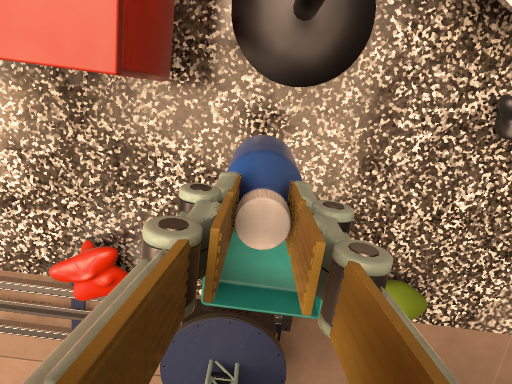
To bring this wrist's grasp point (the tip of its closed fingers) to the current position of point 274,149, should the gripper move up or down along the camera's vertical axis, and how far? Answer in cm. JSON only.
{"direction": "up", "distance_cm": 4.2}

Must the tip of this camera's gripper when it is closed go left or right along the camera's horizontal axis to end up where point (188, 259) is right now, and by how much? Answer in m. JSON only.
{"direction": "left", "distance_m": 0.027}

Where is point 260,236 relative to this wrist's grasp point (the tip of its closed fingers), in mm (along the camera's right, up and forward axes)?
(-1, -11, -13)

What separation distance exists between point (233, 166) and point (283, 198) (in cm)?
5.3

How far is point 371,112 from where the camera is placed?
45.4cm

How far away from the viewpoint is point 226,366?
1.355m

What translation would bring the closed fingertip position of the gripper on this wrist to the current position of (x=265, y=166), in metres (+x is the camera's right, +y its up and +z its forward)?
(0.002, 0.029, 0.024)

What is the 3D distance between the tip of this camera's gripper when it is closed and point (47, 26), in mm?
179

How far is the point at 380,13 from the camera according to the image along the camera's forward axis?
0.423 m

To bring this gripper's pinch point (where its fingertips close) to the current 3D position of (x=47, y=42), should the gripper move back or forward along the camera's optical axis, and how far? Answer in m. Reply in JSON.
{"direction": "forward", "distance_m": 0.024}

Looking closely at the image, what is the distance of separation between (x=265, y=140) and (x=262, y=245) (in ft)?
0.365

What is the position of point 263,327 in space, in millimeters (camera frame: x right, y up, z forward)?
(28, -513, 1335)

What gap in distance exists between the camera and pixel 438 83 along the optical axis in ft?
1.453

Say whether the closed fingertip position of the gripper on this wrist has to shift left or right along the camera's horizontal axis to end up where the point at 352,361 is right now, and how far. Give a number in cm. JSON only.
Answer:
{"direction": "right", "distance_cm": 2.5}

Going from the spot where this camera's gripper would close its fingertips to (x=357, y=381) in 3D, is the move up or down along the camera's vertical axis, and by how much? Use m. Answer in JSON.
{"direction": "down", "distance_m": 0.043}

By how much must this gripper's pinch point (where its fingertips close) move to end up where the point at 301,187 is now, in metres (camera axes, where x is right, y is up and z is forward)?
(0.022, 0.015, 0.002)

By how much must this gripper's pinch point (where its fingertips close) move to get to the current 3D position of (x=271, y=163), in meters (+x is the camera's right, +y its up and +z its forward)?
(0.006, 0.031, 0.027)

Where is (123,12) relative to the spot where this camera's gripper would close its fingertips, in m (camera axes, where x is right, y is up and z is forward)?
(-0.089, 0.129, 0.028)

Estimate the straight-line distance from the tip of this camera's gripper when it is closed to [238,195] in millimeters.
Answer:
21

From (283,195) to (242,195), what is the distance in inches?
0.99
